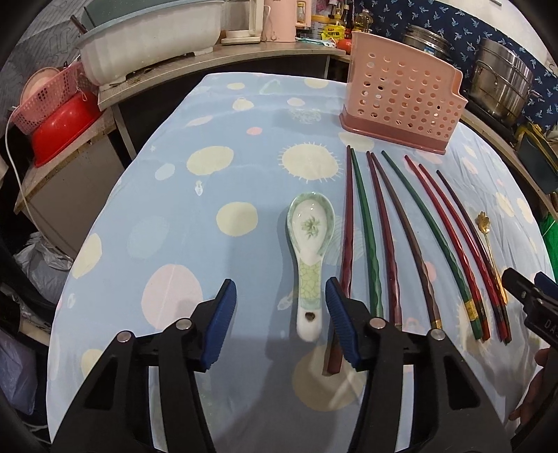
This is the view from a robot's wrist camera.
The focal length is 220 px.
What distance is pixel (232, 193) from the camera at?
A. 42.6 cm
B. 18.5 cm
C. 64.6 cm
D. 28.1 cm
Answer:
B. 18.5 cm
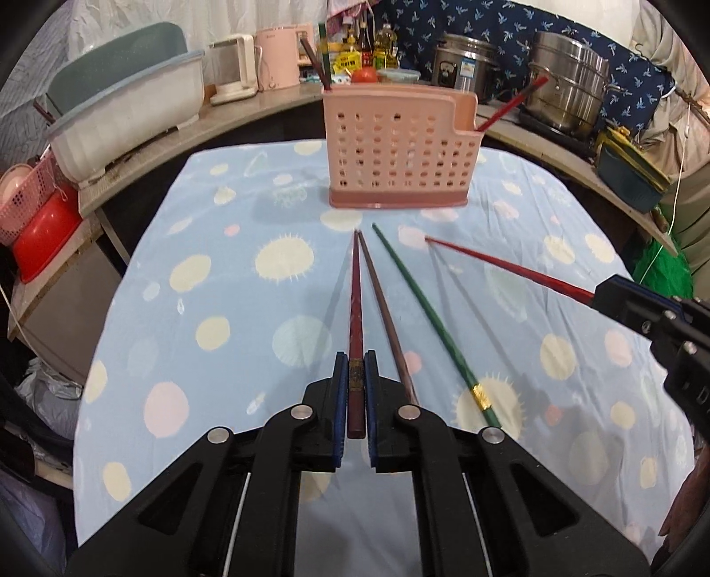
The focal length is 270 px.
What distance is pixel (338, 104) from the camera at?
A. 22.7 cm
B. 41.1 cm
C. 12.6 cm
Answer:
A. 22.7 cm
